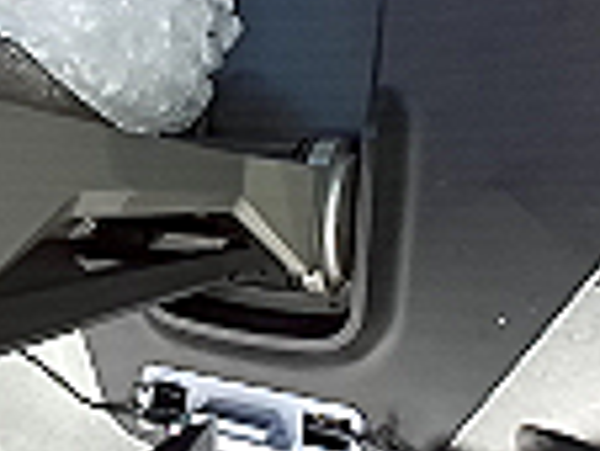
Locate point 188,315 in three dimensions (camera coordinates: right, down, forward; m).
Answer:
(-0.109, 0.088, 0.472)

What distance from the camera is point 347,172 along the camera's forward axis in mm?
340

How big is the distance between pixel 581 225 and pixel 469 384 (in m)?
0.144

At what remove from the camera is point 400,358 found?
1.255 ft

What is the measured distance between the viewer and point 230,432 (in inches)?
17.57

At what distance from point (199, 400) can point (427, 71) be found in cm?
37.6

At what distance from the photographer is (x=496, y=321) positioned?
35.9cm

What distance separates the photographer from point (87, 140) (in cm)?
15.6

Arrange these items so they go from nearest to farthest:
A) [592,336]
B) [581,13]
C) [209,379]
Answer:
[581,13]
[209,379]
[592,336]

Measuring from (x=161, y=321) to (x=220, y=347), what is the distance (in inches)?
2.61

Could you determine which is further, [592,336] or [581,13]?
[592,336]

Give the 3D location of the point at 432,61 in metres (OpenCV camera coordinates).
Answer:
(0.104, -0.129, 0.371)

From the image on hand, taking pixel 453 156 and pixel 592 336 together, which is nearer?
pixel 453 156

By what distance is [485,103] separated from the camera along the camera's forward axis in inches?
14.20

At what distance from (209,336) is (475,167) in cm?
28.7

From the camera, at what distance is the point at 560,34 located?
34.6 cm

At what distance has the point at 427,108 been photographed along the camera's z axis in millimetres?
371

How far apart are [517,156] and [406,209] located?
0.296 ft

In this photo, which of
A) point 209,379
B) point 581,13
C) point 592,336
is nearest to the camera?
point 581,13

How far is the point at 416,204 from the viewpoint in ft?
1.220

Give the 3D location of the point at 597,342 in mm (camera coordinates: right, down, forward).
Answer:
(379, 149, 608)

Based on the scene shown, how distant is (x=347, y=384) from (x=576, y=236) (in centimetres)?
21.1
